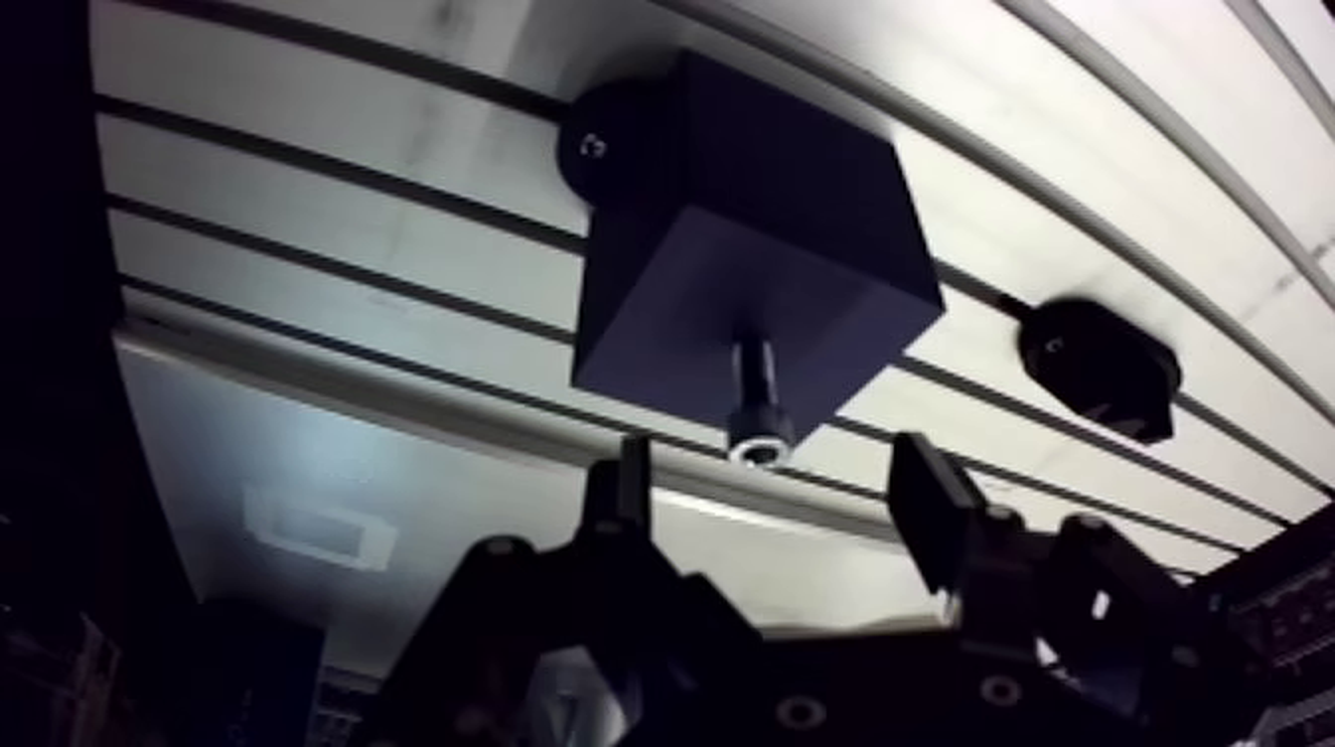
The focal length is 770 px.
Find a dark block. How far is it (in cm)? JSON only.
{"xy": [757, 235], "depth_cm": 16.6}
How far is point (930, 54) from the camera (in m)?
0.195
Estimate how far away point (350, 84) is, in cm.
21.1
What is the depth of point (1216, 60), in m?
0.177
